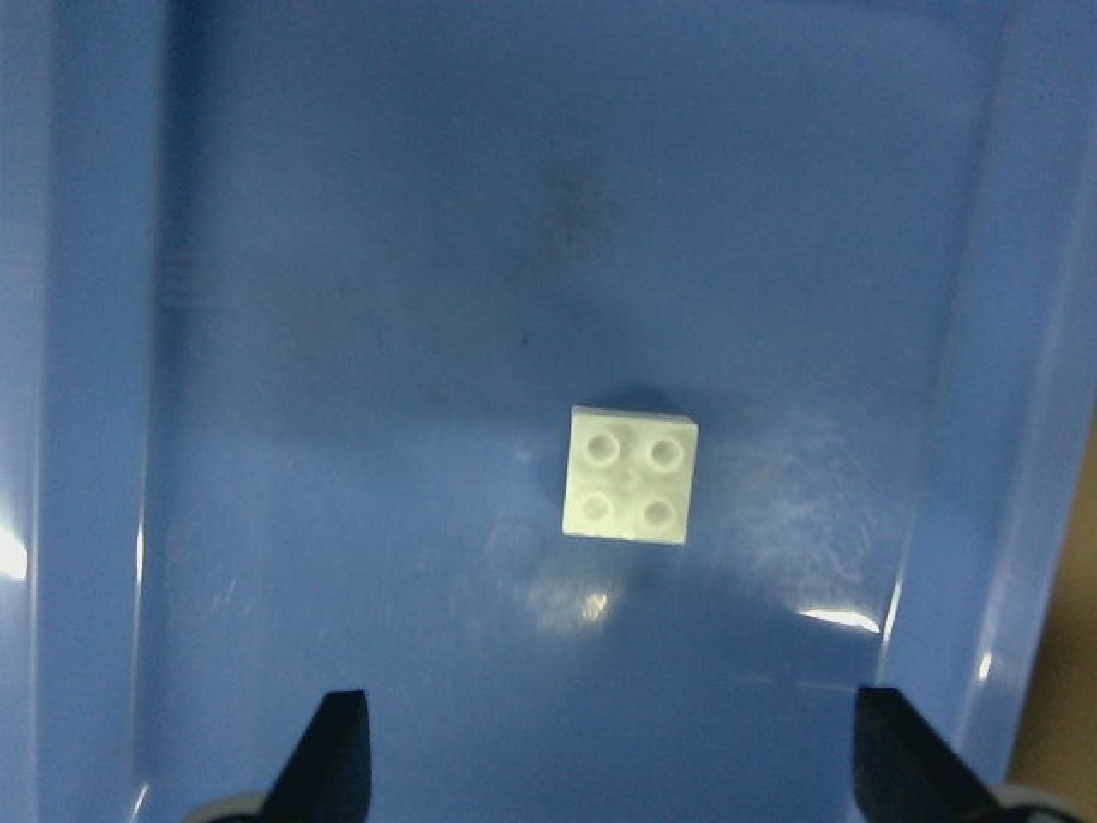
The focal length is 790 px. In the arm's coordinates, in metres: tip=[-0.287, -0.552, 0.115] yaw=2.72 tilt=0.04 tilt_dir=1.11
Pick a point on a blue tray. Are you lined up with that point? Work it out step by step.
Blue tray: at (329, 249)
Where the gripper would land: (596, 580)
Offset right in the picture ≈ -0.072 m
Offset up in the picture ≈ 0.094 m
Picture right, in the arm's axes = (cos(yaw), sin(yaw)) = (cos(2.72), sin(2.72)) = (-0.912, 0.409)
Picture up, in the arm's axes = (-sin(yaw), cos(yaw)) = (-0.409, -0.912)
Move = offset right · picture right + offset up · picture up = -0.072 · (-0.912, 0.409) + 0.094 · (-0.409, -0.912) = (0.027, -0.115) m
New position = tip + move = (-0.287, -0.552) + (0.027, -0.115) = (-0.260, -0.667) m
Distance to move = √(0.027² + (-0.115)²) = 0.118 m
Lined up (within 0.02 m)? 0.118 ≥ 0.02, so no
